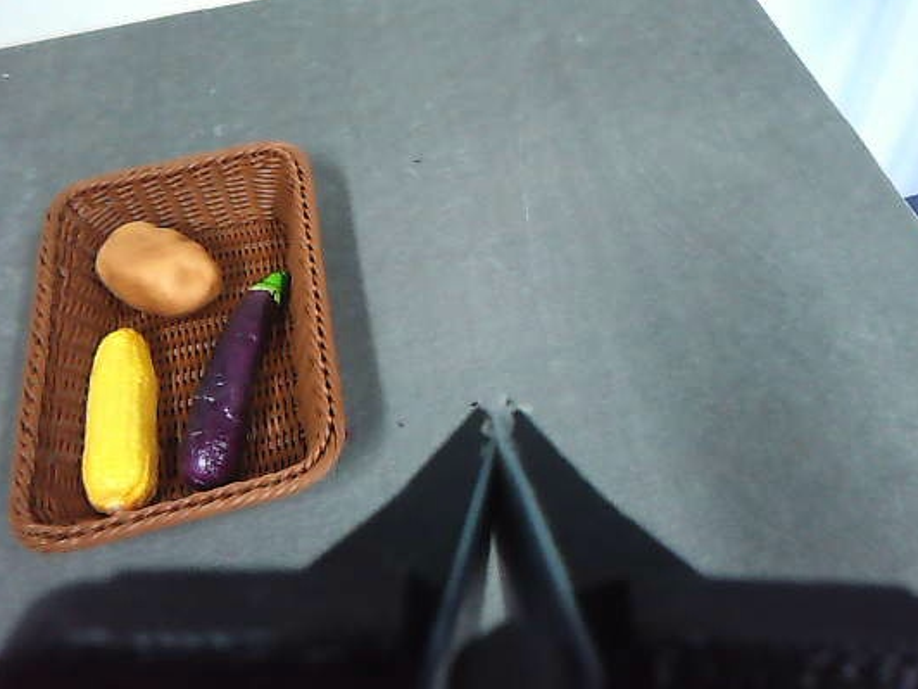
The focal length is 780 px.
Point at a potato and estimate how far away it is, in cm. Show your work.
Position in the image: (156, 268)
Opposite edges: (104, 243), (215, 299)
Size in pixels = sqrt((215 - 104)^2 + (299 - 243)^2) = 124 px
Real size ≈ 8.4 cm
Depth = focal length * real size / size in pixels = 780 * 8.4 / 124 = 52.8 cm
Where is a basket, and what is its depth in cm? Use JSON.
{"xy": [321, 311], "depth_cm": 51.2}
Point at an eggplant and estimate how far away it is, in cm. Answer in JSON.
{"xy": [230, 385], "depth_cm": 49.4}
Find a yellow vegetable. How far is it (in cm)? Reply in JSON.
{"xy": [121, 417], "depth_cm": 48.2}
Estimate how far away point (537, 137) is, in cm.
68.7
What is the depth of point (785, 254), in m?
0.606
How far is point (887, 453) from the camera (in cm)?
51.1
